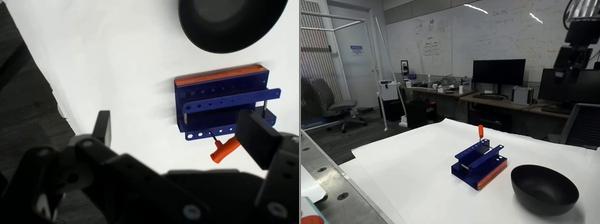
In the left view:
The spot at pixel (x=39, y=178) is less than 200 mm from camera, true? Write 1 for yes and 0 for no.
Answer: 1
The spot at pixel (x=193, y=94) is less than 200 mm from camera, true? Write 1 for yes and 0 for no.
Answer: 0
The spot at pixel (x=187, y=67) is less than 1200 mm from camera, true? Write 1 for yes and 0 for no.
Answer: 1
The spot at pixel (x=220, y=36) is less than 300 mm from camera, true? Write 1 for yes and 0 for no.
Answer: 0
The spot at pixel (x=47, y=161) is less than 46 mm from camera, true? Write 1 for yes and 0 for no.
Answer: 0
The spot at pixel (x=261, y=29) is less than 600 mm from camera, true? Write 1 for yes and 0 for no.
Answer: 1
